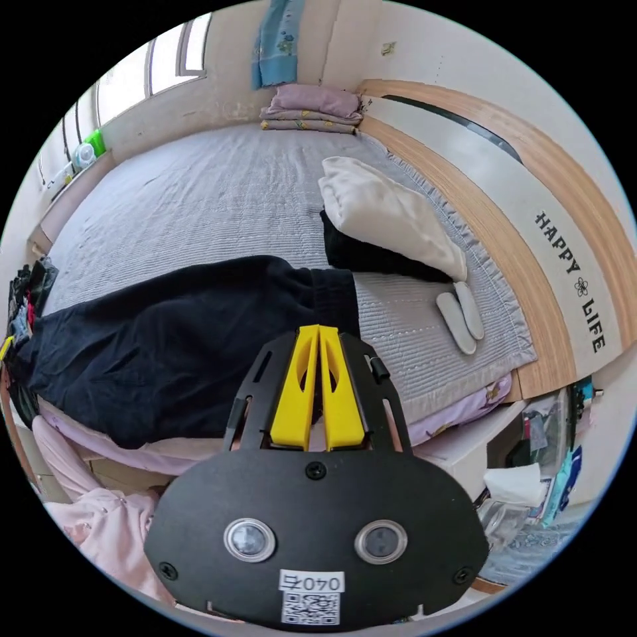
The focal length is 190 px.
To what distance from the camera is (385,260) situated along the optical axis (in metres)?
0.37

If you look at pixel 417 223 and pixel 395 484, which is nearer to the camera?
pixel 395 484

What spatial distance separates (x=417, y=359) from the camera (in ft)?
1.09

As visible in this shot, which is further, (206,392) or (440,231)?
(440,231)

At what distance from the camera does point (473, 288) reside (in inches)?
16.08

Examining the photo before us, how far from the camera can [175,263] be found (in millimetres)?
347

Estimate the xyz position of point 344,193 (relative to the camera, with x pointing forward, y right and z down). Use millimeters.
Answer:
(271, 39, -225)

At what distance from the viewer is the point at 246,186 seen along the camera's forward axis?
499 millimetres

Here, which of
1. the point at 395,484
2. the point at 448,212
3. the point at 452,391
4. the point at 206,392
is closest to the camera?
the point at 395,484

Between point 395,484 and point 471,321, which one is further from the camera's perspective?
point 471,321

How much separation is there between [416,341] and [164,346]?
1.500 feet

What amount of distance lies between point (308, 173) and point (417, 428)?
0.85 m

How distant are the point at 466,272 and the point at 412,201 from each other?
236mm

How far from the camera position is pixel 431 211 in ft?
1.30

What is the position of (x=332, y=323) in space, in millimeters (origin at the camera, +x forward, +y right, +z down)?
(245, 15, -3)

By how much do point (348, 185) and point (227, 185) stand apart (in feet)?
1.64

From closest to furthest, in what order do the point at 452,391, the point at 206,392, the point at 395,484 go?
the point at 395,484 < the point at 206,392 < the point at 452,391

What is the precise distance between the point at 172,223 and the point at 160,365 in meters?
0.45

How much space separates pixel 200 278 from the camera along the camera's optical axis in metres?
0.27

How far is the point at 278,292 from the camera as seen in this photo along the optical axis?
10.29 inches

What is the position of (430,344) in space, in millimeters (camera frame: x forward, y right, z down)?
(350, 228, 38)

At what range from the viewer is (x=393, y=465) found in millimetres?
45

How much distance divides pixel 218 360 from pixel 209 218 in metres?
0.43
